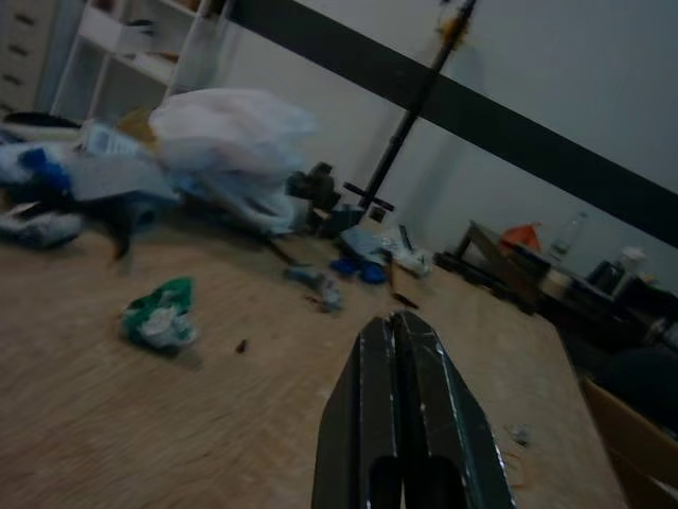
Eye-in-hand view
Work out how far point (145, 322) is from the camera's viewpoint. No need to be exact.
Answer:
Close to 10 inches.
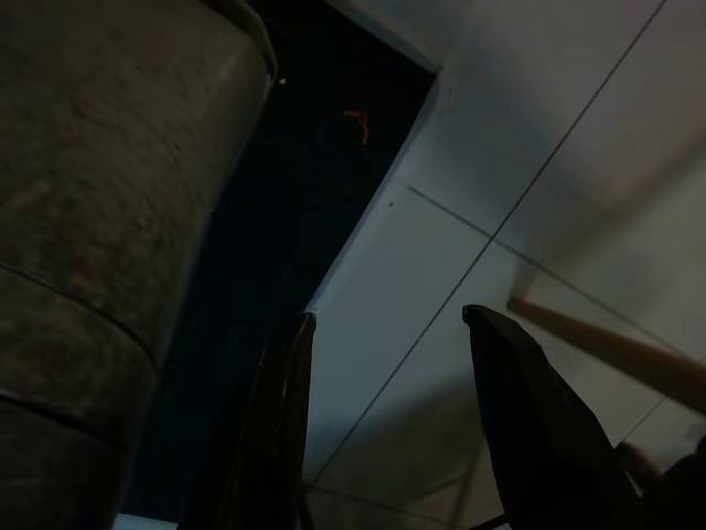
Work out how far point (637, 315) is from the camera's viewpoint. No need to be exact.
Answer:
Close to 30 inches.
